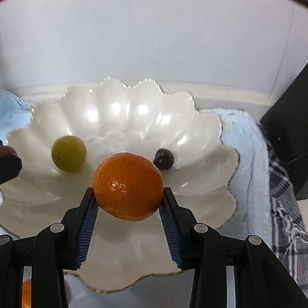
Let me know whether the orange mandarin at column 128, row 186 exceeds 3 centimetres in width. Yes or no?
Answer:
Yes
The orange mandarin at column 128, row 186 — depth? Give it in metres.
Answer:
0.10 metres
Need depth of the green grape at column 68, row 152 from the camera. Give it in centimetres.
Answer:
23 centimetres
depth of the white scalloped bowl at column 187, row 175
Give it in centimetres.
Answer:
22 centimetres
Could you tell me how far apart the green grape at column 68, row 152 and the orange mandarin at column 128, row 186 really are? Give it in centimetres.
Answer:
15 centimetres
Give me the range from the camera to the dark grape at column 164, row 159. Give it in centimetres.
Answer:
24 centimetres
